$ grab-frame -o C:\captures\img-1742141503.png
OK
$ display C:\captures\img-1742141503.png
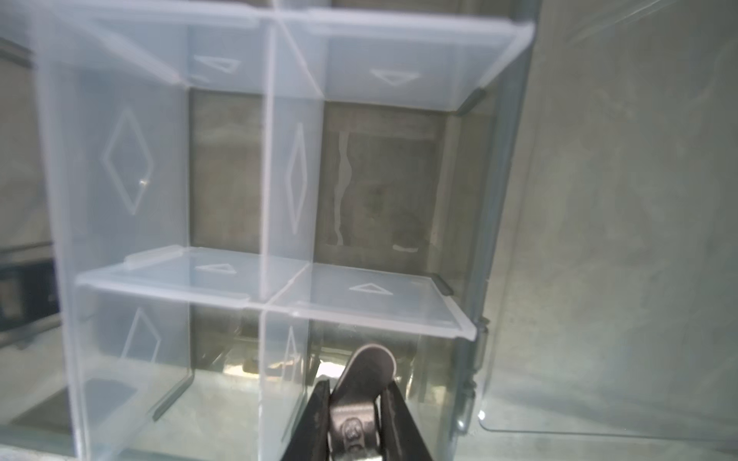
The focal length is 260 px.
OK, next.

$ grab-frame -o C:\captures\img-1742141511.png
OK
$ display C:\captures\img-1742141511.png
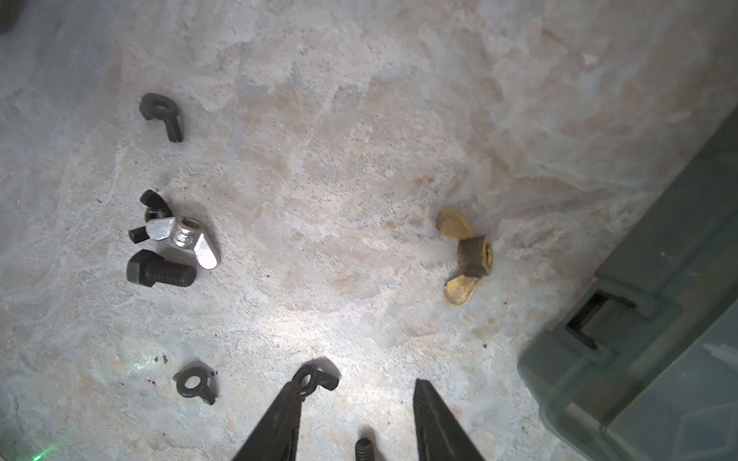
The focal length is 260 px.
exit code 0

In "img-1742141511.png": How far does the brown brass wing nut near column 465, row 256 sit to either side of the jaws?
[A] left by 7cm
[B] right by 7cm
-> [B] right by 7cm
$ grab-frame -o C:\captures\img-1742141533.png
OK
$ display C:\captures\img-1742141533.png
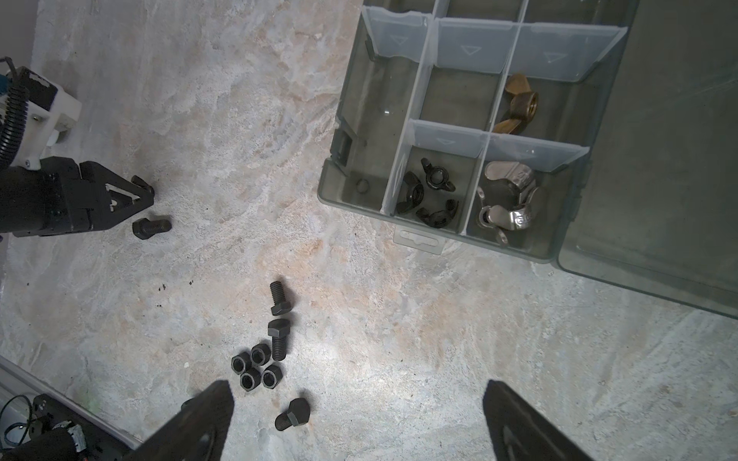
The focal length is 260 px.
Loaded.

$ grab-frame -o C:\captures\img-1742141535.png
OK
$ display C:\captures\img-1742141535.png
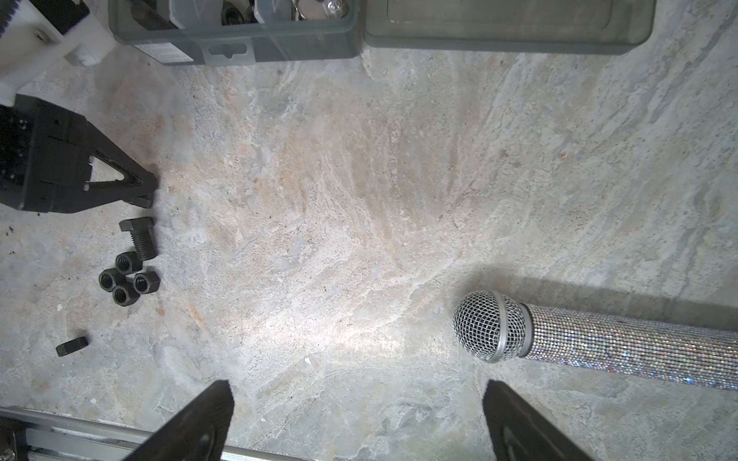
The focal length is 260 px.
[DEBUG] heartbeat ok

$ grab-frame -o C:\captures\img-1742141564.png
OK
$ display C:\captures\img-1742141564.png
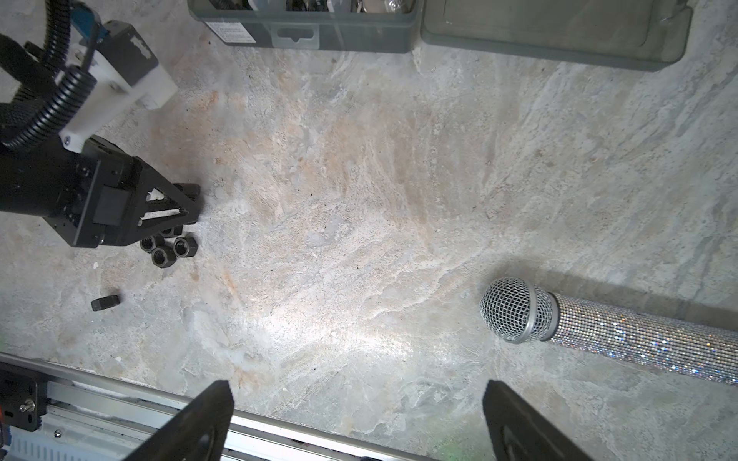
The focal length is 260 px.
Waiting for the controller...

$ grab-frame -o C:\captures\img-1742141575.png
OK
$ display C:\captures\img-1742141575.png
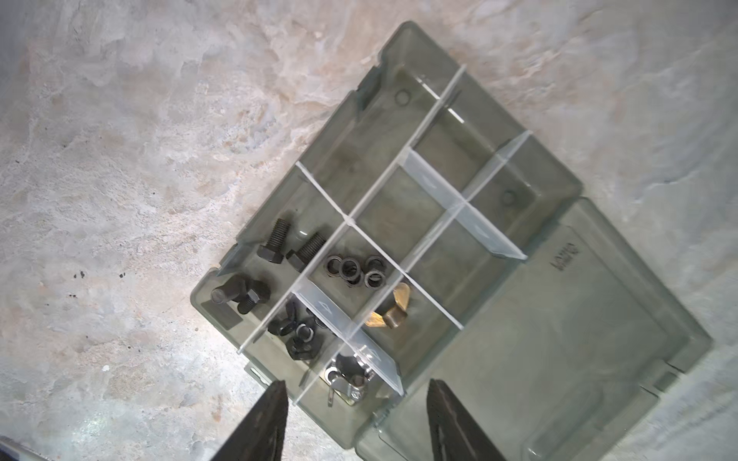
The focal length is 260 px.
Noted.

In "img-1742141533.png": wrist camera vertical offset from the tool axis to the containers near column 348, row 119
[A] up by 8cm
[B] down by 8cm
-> [A] up by 8cm
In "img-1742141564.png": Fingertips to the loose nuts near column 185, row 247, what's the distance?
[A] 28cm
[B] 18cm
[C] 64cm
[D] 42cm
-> [A] 28cm
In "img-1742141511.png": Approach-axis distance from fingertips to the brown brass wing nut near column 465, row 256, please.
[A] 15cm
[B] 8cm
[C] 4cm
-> [B] 8cm
